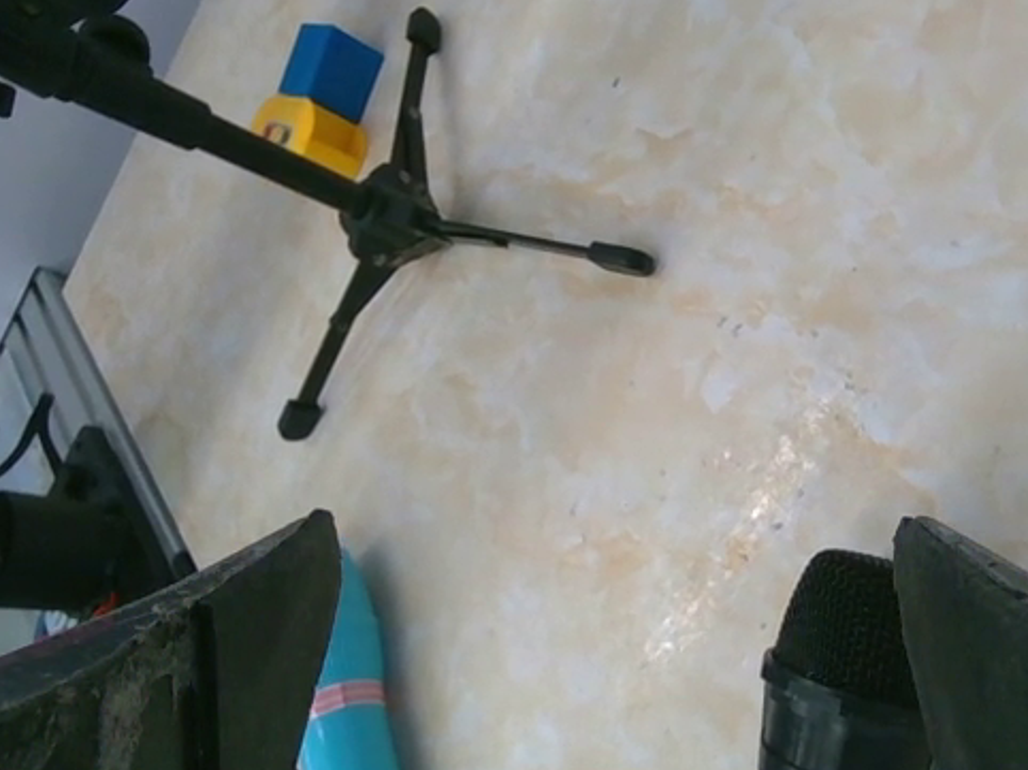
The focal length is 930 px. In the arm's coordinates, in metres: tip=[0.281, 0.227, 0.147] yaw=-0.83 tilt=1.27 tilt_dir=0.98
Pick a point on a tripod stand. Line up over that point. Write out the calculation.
Tripod stand: pixel (20, 22)
Spot straight below the gripper: (849, 597)
Error right in the picture: about -0.173 m
Error up in the picture: about 0.156 m
Picture right, in the arm's axes = (cos(yaw), sin(yaw)) = (cos(-0.83), sin(-0.83)) = (0.675, -0.738)
Picture up, in the arm's axes = (-sin(yaw), cos(yaw)) = (0.738, 0.675)
Move = error right * picture right + error up * picture up = -0.173 * (0.675, -0.738) + 0.156 * (0.738, 0.675) = (-0.002, 0.233) m
Target = tip + move = (0.281, 0.227) + (-0.002, 0.233) = (0.279, 0.460) m
Distance to move = sqrt((-0.002)^2 + 0.233^2) = 0.233 m
Lined up before moving (within 0.02 m)? 0.233 >= 0.02, so no
